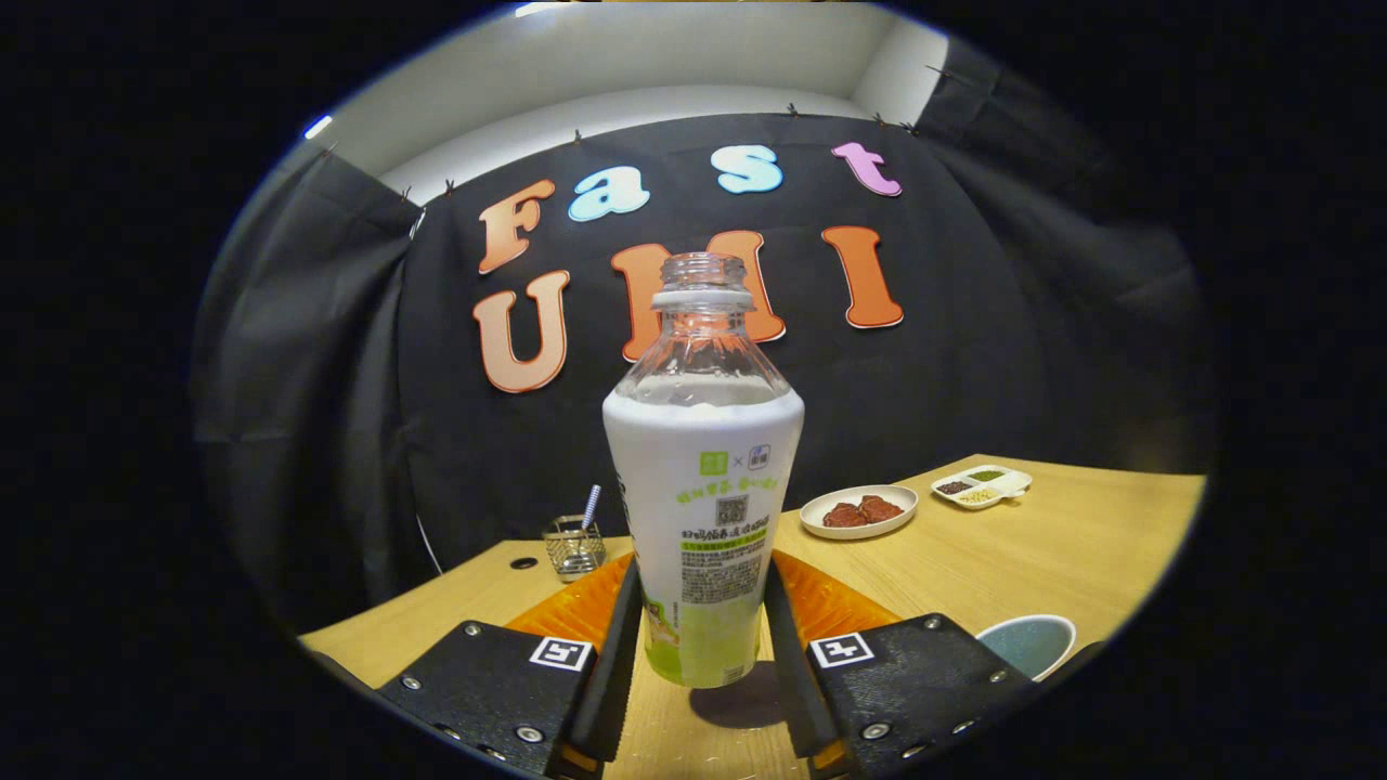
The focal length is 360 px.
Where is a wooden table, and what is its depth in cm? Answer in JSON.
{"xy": [975, 573], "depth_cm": 22.0}
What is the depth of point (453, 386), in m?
0.725
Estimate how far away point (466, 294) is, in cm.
74.0
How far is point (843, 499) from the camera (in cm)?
52.4
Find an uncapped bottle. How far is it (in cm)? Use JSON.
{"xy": [702, 520], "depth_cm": 8.9}
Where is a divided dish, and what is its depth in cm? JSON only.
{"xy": [982, 486], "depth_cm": 38.8}
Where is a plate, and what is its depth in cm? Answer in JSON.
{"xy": [859, 512], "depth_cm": 44.6}
